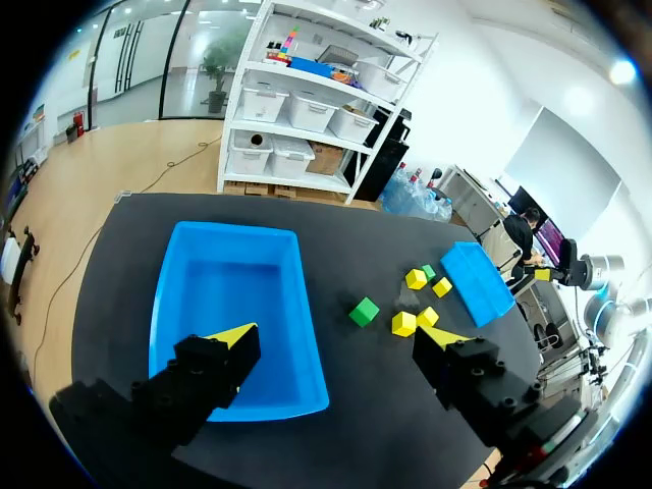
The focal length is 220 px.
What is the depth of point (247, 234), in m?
0.266
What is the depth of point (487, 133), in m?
2.017
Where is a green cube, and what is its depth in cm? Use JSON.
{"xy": [365, 311], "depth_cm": 30.5}
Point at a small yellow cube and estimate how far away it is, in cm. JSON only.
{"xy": [442, 287], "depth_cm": 42.8}
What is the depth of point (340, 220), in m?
0.473
